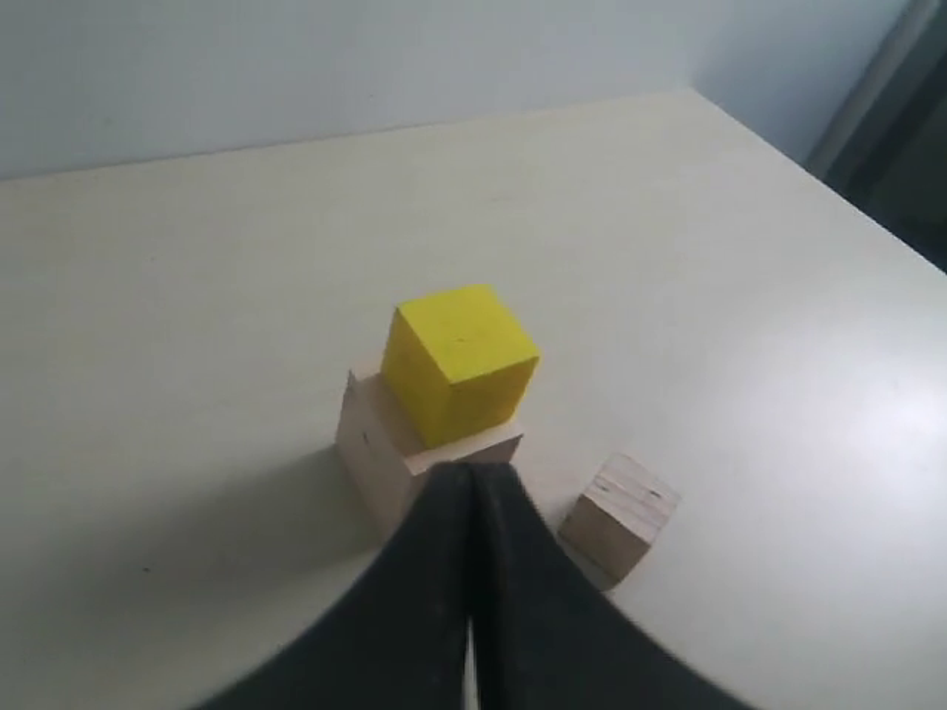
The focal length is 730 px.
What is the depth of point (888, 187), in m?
1.91
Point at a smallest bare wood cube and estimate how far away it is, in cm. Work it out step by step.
Pixel: (613, 525)
Opposite edges: (587, 558), (651, 474)
Size in pixels = √((651 − 587)² + (558 − 474)²) = 106 px
Actual size ≈ 6.7 cm
Depth = focal length × actual size / size in pixels = 730 × 6.7 / 106 = 46.1 cm
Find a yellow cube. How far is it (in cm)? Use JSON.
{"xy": [459, 363], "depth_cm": 37.0}
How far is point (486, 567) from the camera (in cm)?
9.1
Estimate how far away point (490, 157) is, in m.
0.79
